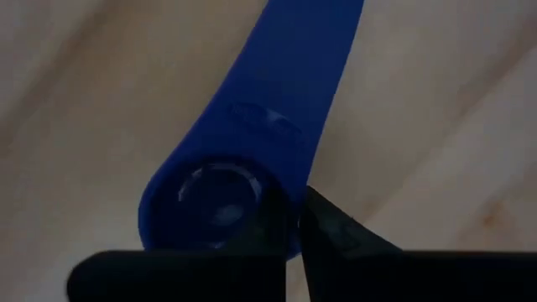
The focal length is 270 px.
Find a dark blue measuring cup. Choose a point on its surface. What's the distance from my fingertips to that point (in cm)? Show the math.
Where the fingertips would meet: pixel (295, 201), depth ≈ 11.0 cm
Dark blue measuring cup: pixel (243, 154), depth ≈ 9.2 cm
Forward = object depth - fingertip depth = 9.2 - 11.0 = -1.8 cm
Right of the fingertips ≈ -1.9 cm
Down from the fingertips ≈ -1.9 cm
Distance = √(forward² + right² + down²) = √((-1.8)² + (-1.9)² + (-1.9)²) = 3.2 cm
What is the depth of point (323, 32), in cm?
9.0
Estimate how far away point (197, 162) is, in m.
0.095
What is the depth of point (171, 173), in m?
0.093
